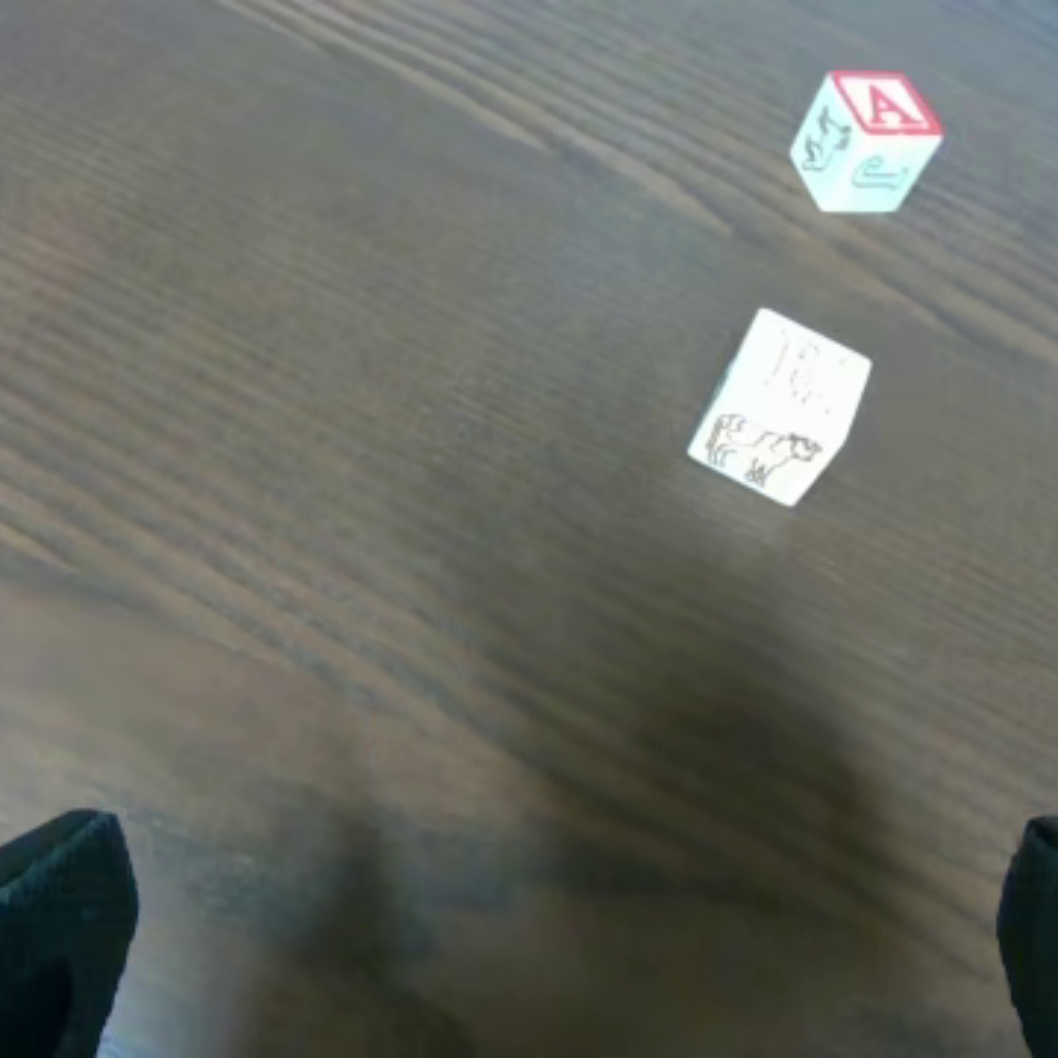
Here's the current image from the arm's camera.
grip width for the block near (x=777, y=421) = 3.0 centimeters
